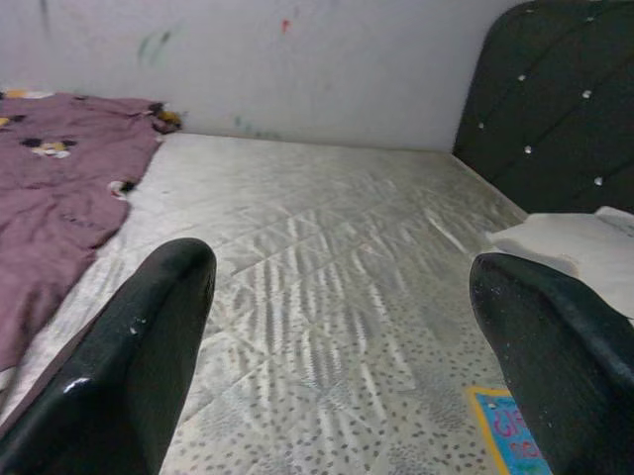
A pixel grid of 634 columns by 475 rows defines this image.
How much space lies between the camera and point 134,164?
1.121 m

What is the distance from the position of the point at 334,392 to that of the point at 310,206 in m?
0.591

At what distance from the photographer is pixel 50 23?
127.4 centimetres

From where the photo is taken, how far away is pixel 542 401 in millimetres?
74

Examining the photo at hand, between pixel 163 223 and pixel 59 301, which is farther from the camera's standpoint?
pixel 163 223

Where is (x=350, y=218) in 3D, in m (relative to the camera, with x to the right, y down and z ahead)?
(0.079, -0.044, 1.039)

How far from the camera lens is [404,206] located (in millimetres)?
1153

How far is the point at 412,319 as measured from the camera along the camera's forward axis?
72.6 centimetres

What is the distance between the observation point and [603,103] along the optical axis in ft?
3.205

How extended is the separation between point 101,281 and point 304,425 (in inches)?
17.43

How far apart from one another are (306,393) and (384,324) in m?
0.207

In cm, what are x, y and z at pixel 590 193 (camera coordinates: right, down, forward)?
(67.6, -10.4, 100.1)

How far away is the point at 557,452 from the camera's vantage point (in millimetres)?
71

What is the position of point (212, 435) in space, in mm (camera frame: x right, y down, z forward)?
(-130, 245, 489)

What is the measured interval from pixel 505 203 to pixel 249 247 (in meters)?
0.843

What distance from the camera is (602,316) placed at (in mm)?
67

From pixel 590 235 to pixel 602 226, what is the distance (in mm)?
58

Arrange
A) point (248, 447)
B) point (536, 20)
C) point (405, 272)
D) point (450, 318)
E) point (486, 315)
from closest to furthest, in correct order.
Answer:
point (486, 315) → point (248, 447) → point (450, 318) → point (405, 272) → point (536, 20)

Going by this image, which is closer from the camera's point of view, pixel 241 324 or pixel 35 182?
pixel 241 324

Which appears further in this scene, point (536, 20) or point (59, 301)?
point (536, 20)

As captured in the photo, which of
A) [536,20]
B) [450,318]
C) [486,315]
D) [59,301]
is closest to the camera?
[486,315]

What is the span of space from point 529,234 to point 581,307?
868 millimetres

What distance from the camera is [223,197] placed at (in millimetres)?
1055
